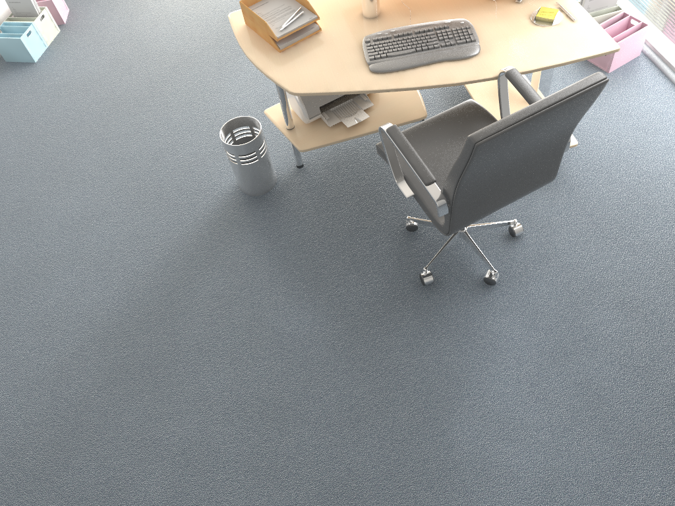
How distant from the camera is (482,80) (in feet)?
7.56

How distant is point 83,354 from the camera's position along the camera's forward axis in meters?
2.65

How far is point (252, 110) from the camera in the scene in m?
3.49

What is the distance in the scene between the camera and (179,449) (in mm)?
2339

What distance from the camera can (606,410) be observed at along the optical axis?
7.29ft

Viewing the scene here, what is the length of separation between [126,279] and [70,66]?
1952 mm

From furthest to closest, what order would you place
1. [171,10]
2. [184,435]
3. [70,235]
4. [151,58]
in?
[171,10], [151,58], [70,235], [184,435]

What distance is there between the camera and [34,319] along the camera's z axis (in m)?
2.80

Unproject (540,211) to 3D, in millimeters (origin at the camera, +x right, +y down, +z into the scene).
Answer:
(974, -200, 2800)

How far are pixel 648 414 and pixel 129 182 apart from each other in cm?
275

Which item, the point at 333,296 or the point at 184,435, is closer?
the point at 184,435

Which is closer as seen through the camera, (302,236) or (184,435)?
(184,435)

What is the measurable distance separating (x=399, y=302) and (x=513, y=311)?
49 cm

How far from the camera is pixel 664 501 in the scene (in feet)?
6.63

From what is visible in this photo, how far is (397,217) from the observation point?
9.46 ft

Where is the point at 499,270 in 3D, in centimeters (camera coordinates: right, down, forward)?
(73, 8, 264)

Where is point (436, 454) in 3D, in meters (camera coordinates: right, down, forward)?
(0.37, 0.76, 2.20)

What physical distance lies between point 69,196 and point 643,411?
118 inches

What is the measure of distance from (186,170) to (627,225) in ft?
7.46

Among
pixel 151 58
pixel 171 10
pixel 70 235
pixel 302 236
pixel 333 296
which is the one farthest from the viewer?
pixel 171 10

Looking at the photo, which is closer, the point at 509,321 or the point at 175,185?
the point at 509,321

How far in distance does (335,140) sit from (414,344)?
1.06 metres

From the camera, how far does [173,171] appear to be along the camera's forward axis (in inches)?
129
